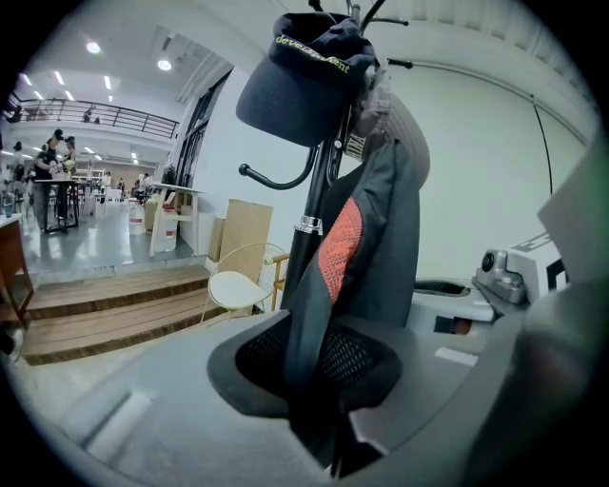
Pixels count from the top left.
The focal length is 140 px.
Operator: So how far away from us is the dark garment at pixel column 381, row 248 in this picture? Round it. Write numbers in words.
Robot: nine centimetres
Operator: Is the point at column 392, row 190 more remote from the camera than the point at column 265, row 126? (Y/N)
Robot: N
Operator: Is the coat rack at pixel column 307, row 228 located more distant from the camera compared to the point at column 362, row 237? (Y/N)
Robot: Y
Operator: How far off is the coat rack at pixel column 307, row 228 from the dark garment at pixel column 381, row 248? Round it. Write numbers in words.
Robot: thirteen centimetres
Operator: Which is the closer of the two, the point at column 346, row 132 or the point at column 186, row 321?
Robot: the point at column 346, row 132
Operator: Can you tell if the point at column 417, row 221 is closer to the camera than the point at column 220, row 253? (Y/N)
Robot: Y
